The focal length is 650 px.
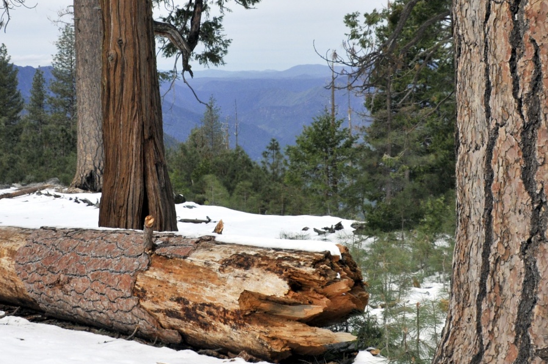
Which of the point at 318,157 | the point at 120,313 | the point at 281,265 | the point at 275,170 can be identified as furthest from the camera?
the point at 275,170

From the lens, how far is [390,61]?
24.9 ft

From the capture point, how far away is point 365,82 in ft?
24.0

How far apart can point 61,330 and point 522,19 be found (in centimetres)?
417

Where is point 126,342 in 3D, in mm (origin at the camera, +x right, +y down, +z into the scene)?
(-949, 1028, 4307)

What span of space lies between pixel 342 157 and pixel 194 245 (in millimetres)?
19814

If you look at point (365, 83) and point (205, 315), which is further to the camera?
point (365, 83)

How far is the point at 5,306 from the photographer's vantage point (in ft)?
17.7

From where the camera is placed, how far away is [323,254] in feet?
12.4

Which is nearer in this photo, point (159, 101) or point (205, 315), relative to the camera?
point (205, 315)

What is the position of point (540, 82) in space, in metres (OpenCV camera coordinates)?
(0.52, -0.20, 1.26)

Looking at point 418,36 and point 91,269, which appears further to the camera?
point 418,36

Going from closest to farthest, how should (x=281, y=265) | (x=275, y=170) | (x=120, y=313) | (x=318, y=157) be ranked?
1. (x=281, y=265)
2. (x=120, y=313)
3. (x=318, y=157)
4. (x=275, y=170)

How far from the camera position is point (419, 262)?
18.6 feet

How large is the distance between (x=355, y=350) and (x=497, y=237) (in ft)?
10.1

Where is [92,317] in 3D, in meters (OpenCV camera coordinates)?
(-1.25, 0.93, 4.61)

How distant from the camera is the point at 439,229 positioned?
10.8 metres

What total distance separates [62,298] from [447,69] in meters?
10.3

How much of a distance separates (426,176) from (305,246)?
13.2 m

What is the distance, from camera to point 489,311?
1.39 m

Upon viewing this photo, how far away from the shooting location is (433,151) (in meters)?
16.0

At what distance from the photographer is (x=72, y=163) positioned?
1166 inches

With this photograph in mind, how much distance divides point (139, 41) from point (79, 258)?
7.39 ft
